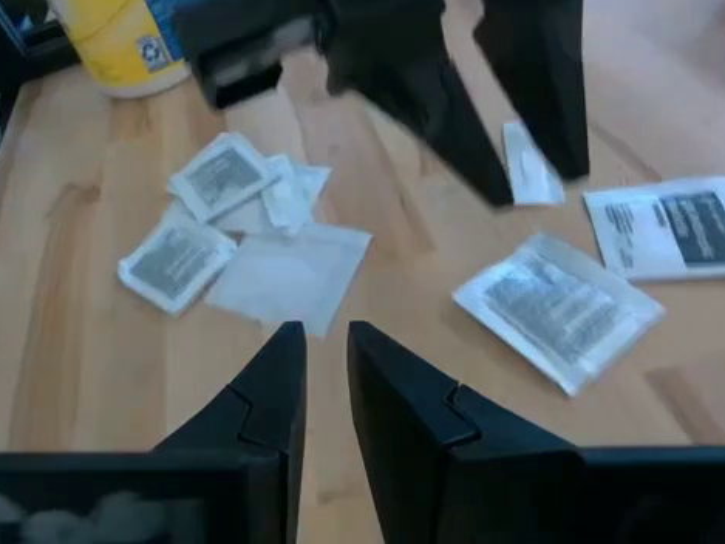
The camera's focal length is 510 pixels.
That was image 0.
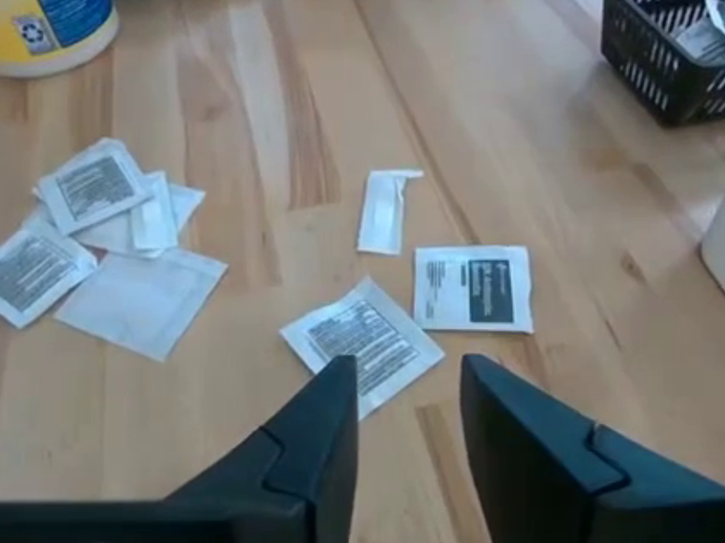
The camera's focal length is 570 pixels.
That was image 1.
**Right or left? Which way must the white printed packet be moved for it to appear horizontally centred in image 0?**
Left.

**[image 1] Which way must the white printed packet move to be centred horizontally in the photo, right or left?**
Left.

